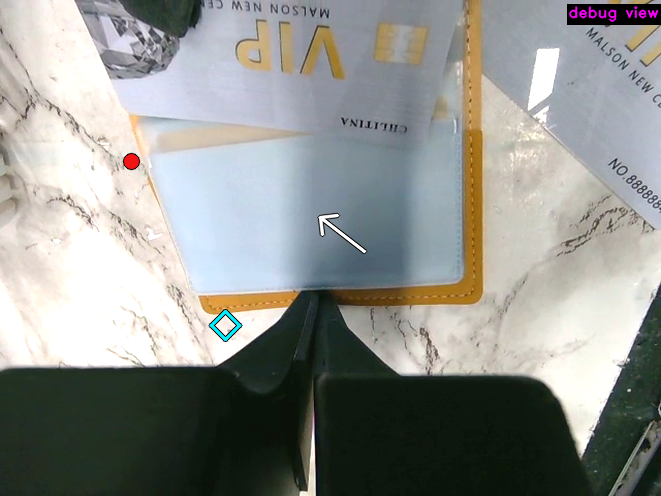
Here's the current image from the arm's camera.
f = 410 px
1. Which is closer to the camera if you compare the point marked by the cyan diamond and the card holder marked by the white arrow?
Should be the card holder marked by the white arrow.
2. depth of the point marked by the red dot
About 13.8 cm.
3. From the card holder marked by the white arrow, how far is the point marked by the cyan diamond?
Looks like 7.4 cm.
